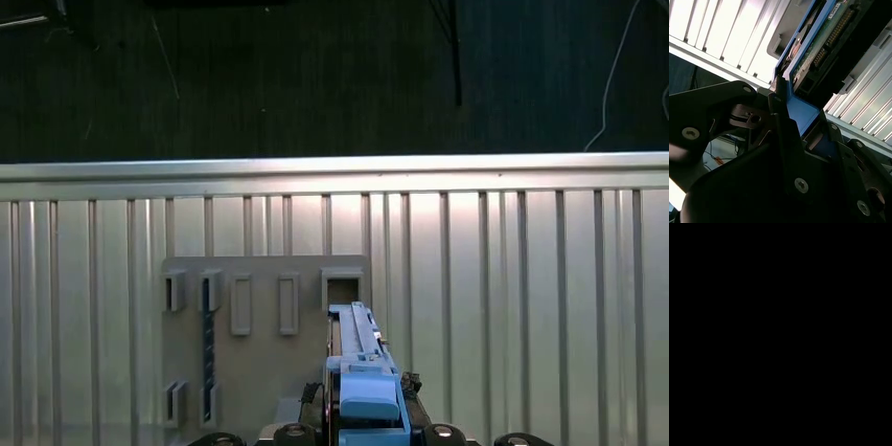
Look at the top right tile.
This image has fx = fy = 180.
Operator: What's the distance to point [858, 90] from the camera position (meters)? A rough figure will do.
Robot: 0.43 meters
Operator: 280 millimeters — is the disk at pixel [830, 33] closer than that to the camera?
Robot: yep
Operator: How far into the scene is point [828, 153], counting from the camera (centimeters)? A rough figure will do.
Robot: 10 centimeters
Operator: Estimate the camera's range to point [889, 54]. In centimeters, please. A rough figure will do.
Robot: 39 centimeters
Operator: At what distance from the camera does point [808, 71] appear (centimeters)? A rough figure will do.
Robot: 12 centimeters
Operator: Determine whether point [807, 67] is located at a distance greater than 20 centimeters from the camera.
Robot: nope
